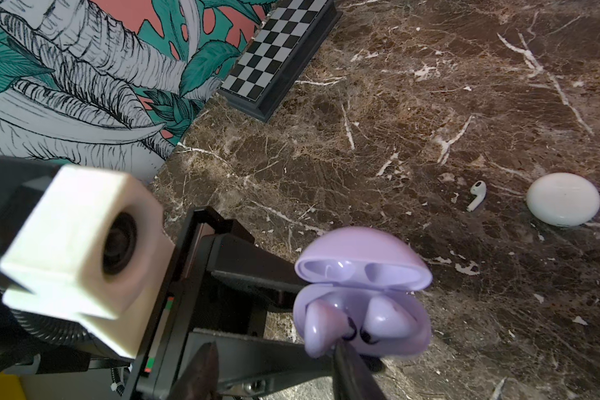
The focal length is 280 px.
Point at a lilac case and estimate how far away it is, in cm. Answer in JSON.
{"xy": [359, 250], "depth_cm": 9.9}
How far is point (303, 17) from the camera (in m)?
0.517
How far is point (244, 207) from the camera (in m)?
0.457
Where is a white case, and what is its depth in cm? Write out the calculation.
Position in the image: (563, 199)
Edge pixels: (559, 226), (568, 172)
Size in the image = √((568 − 559)² + (226 − 172)²) = 55 px
Physical size ≈ 5.0 cm
Depth = focal length × physical size / size in the image = 280 × 5.0 / 55 = 25.5 cm
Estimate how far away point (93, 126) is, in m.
0.533
